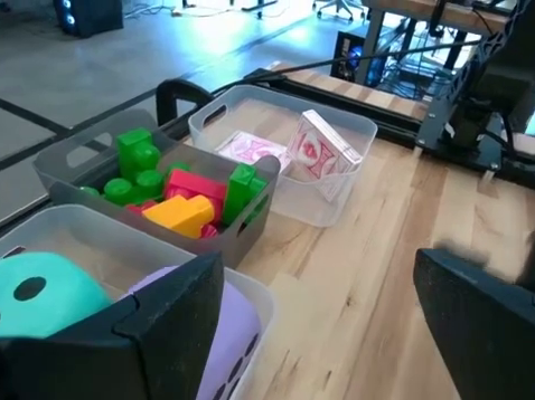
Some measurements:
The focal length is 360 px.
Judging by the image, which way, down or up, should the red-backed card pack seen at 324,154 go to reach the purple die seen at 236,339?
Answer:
down
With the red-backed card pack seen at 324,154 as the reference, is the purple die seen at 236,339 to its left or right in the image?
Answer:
left
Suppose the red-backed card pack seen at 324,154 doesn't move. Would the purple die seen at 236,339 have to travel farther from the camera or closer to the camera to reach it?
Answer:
farther
